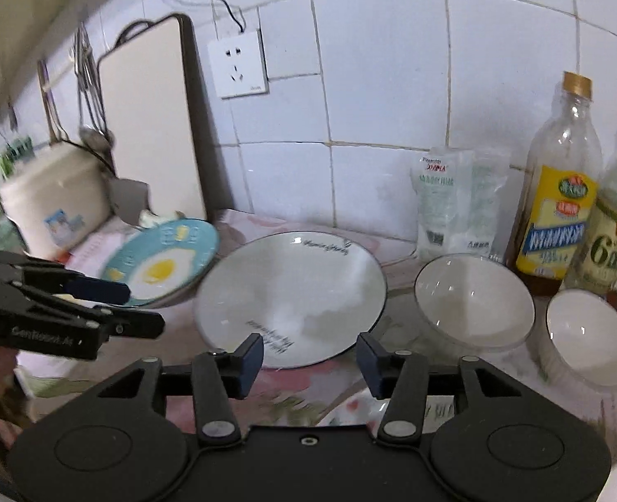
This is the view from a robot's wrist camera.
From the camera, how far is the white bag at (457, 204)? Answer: 32 centimeters.
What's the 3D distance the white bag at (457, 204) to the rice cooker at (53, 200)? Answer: 70 centimeters.
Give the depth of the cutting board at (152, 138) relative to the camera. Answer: 46 centimeters.
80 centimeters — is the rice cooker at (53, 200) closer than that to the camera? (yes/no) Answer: Yes.
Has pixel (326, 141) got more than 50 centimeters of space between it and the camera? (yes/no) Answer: No.
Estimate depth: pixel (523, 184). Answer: 30 centimeters.
